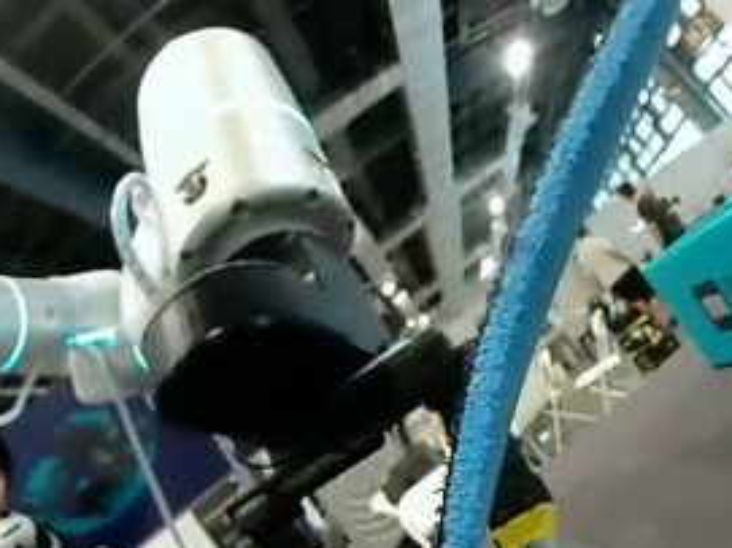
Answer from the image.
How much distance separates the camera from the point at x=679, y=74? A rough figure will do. 21 feet from the camera.
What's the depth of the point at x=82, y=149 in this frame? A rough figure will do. The camera is 17 feet from the point at x=82, y=149.
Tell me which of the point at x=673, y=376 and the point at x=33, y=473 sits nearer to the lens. Going with the point at x=673, y=376.
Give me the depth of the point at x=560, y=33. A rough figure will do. The point at x=560, y=33 sits about 24 feet away.
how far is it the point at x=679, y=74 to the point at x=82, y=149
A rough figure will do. Just about 23 feet.
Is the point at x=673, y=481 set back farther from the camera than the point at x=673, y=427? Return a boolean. false
